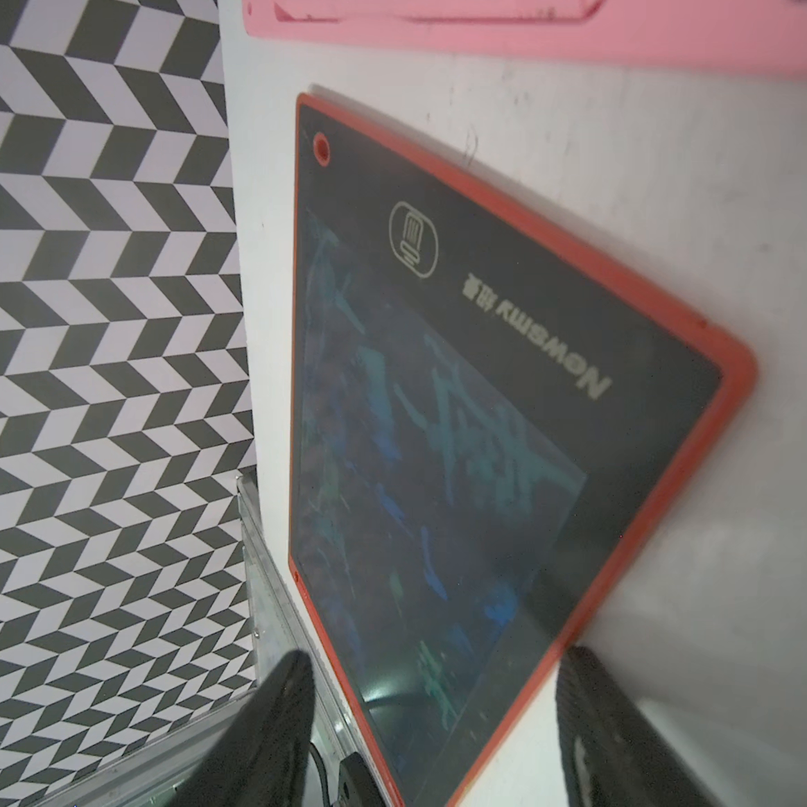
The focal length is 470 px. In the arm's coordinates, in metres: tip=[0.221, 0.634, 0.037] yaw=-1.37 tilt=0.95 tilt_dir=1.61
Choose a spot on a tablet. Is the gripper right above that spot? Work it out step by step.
Tablet: at (516, 398)
Spot straight below the gripper: (492, 606)
Error right in the picture ≈ 0.004 m
Error up in the picture ≈ 0.050 m
Picture right, in the arm's axes = (cos(yaw), sin(yaw)) = (cos(-1.37), sin(-1.37)) = (0.199, -0.980)
Picture up, in the arm's axes = (-sin(yaw), cos(yaw)) = (0.980, 0.199)
Move = error right · picture right + error up · picture up = 0.004 · (0.199, -0.980) + 0.050 · (0.980, 0.199) = (0.050, 0.006) m
Goal = tip + move = (0.221, 0.634) + (0.050, 0.006) = (0.271, 0.640) m
Distance to move = √(0.050² + 0.006²) = 0.050 m
Lined up (within 0.02 m)? 0.050 ≥ 0.02, so no
